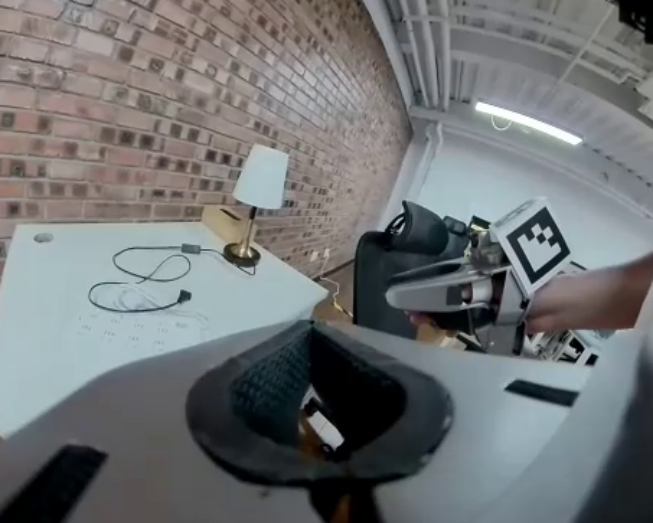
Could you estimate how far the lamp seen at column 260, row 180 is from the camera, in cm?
57

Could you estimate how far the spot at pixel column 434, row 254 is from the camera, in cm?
79

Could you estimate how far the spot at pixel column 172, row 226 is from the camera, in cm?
69

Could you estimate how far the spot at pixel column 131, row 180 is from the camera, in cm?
51

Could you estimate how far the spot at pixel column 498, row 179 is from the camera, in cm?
270

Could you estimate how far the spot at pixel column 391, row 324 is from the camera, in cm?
78

